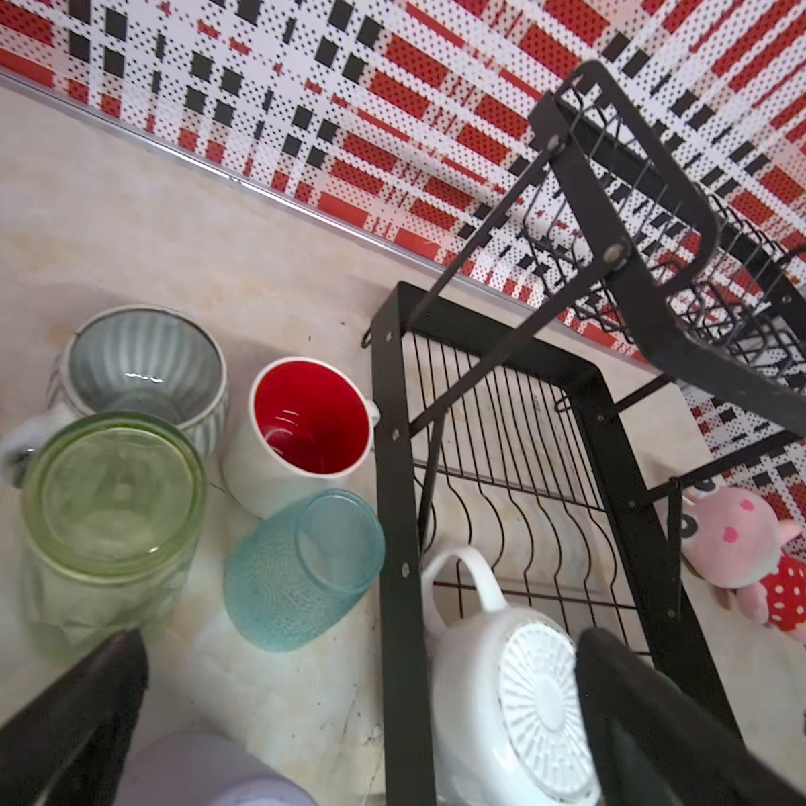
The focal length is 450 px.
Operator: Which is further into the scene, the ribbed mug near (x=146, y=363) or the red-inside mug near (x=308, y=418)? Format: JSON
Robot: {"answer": "red-inside mug"}
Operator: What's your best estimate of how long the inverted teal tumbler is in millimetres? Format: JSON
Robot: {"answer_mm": 110}
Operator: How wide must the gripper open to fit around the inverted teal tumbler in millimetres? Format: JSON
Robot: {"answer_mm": 64}
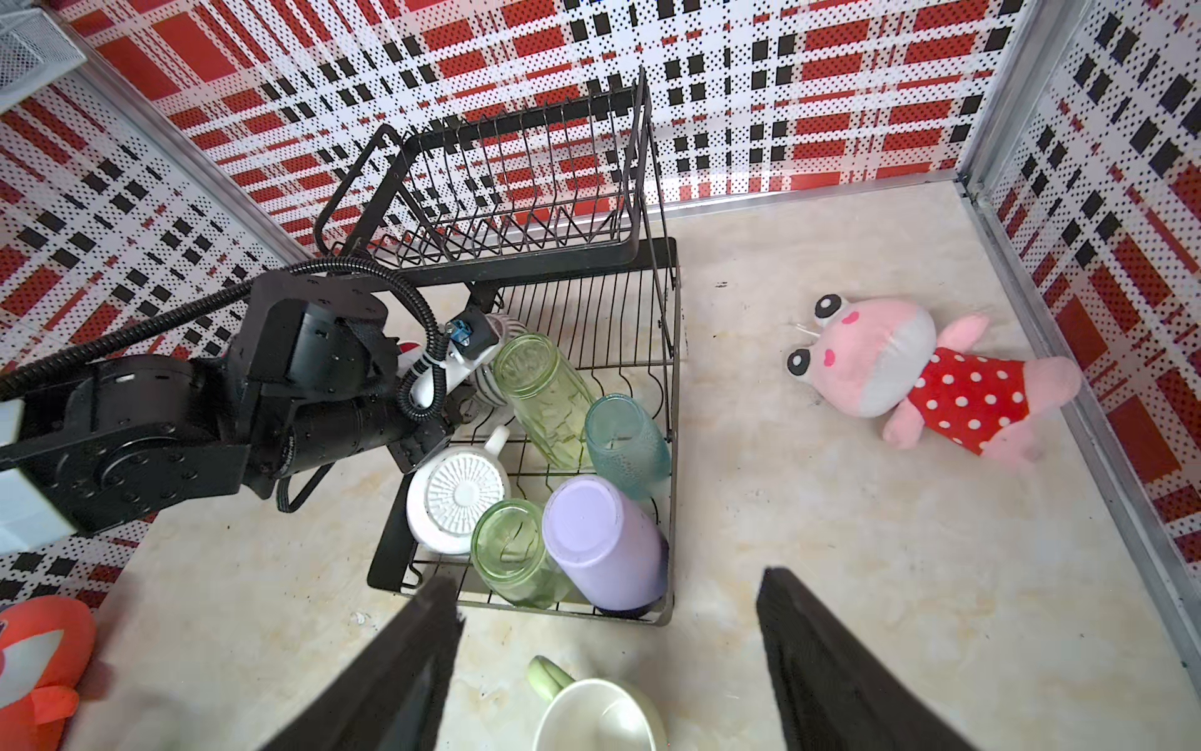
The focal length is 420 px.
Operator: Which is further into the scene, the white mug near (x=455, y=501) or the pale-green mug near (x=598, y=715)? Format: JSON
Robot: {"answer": "white mug"}
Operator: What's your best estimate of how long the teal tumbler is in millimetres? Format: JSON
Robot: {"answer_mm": 107}
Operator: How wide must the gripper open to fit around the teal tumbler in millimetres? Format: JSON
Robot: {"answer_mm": 67}
